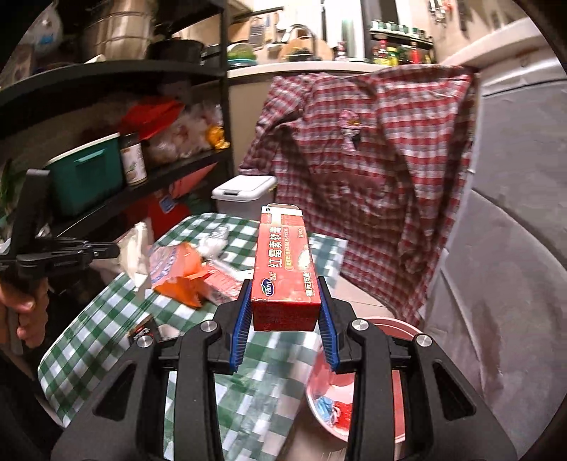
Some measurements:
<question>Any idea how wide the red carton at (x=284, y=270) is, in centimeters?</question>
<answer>3.3 centimeters</answer>
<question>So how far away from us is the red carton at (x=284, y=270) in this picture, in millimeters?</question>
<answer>115 millimeters</answer>
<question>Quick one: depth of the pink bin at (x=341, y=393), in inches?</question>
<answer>17.7 inches</answer>
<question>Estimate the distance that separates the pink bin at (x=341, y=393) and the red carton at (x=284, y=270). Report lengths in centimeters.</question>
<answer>55.0 centimeters</answer>
